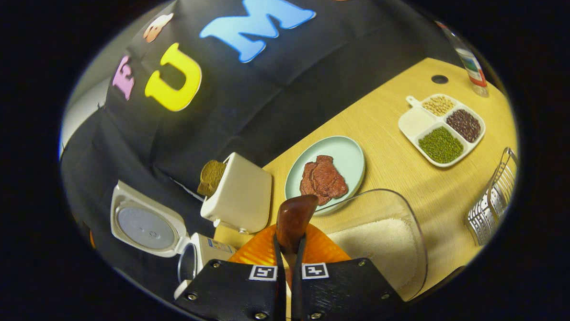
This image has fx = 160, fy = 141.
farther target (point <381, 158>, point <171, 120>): point <171, 120>
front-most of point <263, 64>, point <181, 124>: point <263, 64>
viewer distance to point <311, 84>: 441 mm
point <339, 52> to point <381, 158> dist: 396 mm
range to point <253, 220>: 353 mm
